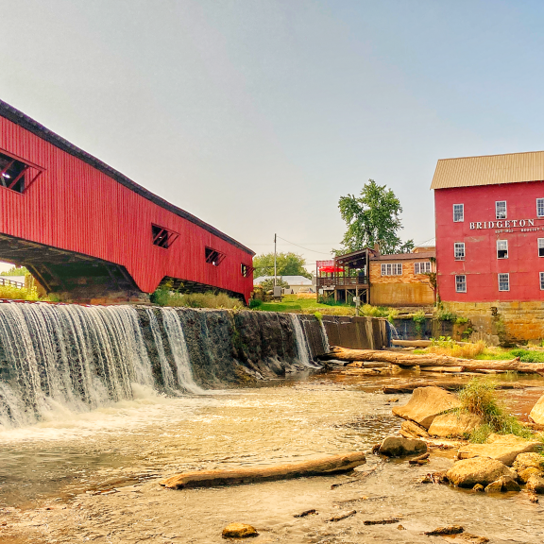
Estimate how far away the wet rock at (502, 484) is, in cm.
596.5
